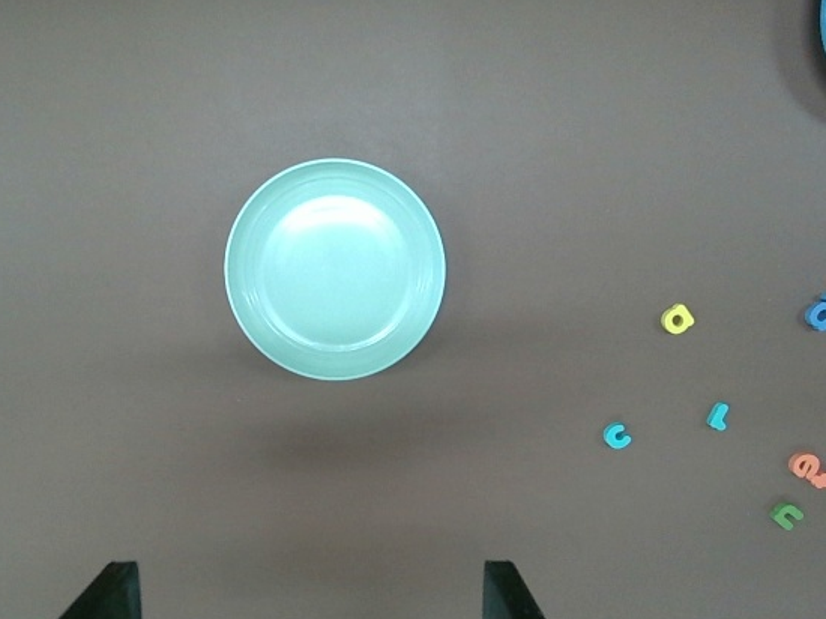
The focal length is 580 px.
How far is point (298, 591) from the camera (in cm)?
61.6
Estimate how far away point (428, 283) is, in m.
0.53
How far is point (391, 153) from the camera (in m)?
0.52
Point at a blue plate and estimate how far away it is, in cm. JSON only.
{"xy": [334, 253], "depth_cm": 53.5}
